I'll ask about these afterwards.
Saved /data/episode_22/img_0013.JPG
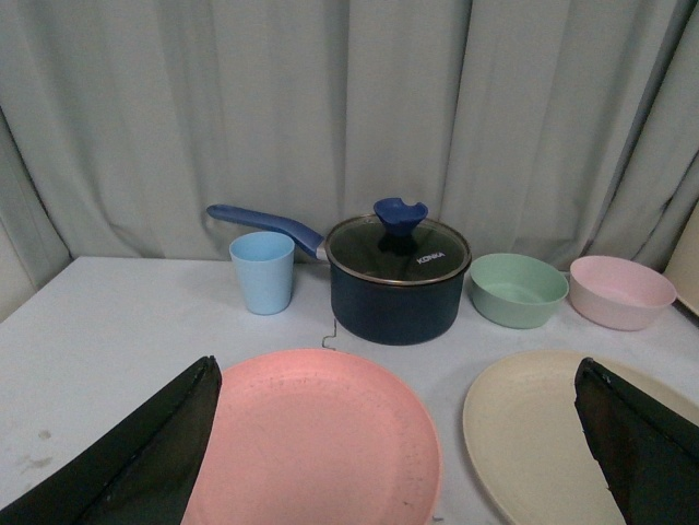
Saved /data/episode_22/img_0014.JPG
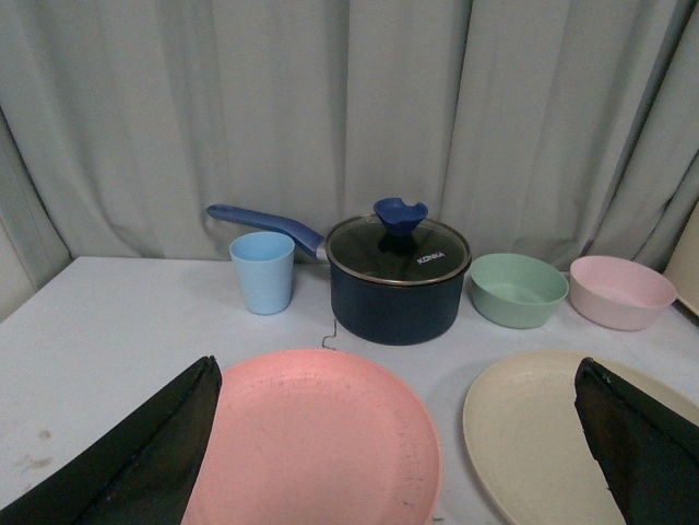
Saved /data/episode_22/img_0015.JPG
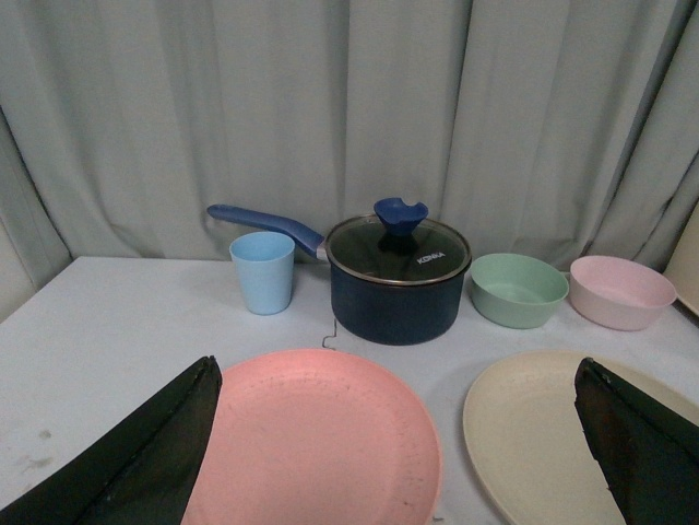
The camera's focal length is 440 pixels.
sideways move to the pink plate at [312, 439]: Left: 4.2 cm.
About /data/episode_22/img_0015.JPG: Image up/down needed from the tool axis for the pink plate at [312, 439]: Down.
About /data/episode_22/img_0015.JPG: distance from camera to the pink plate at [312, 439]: 38.5 cm.
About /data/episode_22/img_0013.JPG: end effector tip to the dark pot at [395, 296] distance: 36.1 cm.
